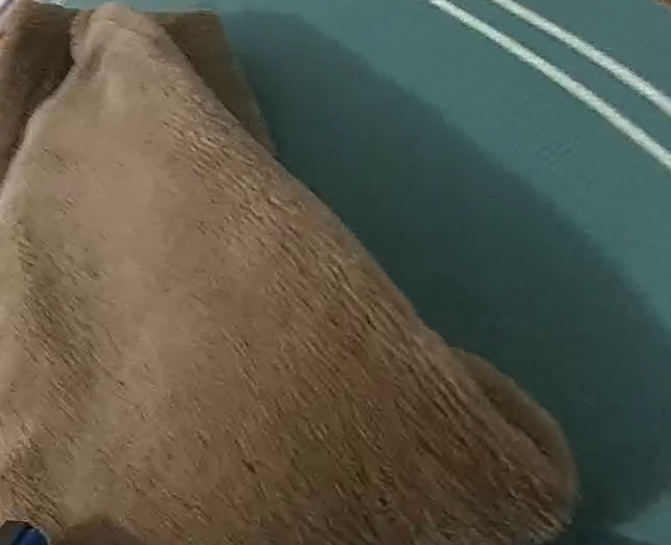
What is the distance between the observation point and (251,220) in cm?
13.0

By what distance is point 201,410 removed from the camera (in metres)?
0.116

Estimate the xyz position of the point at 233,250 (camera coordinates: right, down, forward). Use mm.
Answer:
(-21, -5, 129)

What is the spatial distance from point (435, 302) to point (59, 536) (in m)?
0.102

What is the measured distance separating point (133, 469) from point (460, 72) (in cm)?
14.5

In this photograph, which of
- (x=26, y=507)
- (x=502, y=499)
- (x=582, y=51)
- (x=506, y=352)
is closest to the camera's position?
(x=502, y=499)

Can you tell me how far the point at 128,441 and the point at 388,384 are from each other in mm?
54

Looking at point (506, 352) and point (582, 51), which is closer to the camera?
point (506, 352)

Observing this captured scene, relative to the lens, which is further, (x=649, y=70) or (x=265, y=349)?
(x=649, y=70)

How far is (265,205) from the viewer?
130 mm

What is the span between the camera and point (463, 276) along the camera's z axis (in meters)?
0.156

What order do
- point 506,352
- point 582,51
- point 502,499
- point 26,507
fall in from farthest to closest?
point 582,51
point 506,352
point 26,507
point 502,499

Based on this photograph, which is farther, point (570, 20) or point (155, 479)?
point (570, 20)

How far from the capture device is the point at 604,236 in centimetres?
14.2

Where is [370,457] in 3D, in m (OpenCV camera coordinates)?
(0.006, 0.030, 0.103)

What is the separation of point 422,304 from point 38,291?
3.84 inches

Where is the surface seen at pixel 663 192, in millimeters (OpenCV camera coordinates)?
(78, -21, 138)

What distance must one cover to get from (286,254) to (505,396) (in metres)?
0.048

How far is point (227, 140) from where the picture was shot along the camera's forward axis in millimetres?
146

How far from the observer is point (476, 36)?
0.627 ft

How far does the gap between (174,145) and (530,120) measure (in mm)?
94

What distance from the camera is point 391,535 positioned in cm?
10.1

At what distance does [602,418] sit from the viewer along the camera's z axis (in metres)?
0.124
